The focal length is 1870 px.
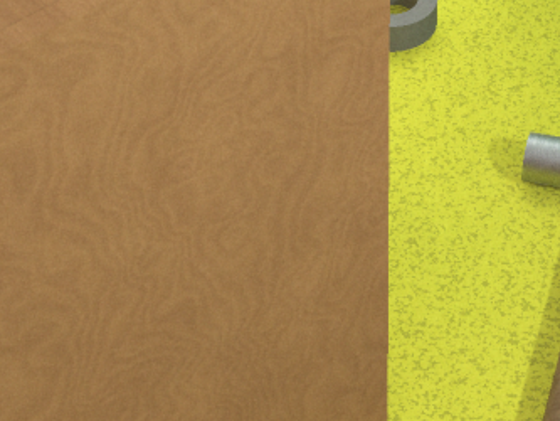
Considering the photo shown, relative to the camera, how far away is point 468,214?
994mm

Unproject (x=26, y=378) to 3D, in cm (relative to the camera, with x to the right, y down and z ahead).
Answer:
(-9.2, 6.1, 68.0)

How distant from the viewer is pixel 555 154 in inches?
38.90

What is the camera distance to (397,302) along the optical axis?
0.952m

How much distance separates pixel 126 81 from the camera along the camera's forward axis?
2.056 ft

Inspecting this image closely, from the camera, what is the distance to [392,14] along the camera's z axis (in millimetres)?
1082

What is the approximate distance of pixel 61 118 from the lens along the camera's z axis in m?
0.616

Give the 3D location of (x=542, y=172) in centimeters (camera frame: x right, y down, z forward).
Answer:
(13.9, -2.0, 99.1)

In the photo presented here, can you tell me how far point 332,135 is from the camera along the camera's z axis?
721mm

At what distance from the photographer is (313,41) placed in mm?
681

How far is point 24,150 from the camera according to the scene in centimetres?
61.3
